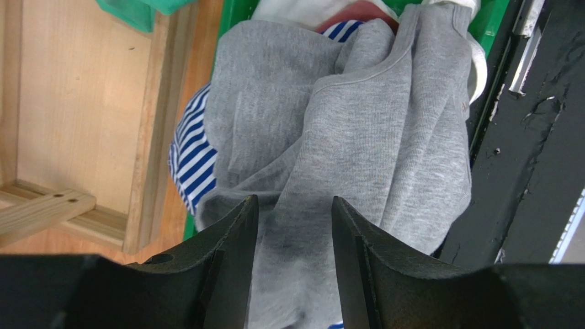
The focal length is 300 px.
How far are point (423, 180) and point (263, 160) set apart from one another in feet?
0.306

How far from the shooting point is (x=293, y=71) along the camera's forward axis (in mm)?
216

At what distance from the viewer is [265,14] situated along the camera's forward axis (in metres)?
0.285

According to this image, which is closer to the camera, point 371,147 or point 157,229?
point 371,147

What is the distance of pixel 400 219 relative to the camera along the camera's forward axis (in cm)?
15.7

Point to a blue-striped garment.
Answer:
[196,158]

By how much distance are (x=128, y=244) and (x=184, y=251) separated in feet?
1.123

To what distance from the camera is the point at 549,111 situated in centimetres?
31.1

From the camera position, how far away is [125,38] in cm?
35.7

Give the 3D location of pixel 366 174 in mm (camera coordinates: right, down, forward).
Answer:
(36, 4, 154)

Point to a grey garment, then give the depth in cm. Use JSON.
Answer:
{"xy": [343, 136], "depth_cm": 15.9}

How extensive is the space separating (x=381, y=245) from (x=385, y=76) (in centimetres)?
11.4

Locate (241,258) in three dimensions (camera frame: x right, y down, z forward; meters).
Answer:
(-0.019, 0.031, 0.100)

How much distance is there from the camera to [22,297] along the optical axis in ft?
0.101

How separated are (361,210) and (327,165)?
0.095ft

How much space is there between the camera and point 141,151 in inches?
13.19

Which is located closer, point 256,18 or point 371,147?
point 371,147

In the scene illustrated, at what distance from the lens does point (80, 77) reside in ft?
1.232

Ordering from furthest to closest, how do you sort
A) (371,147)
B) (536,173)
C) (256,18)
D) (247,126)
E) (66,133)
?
(66,133) > (536,173) > (256,18) > (247,126) > (371,147)
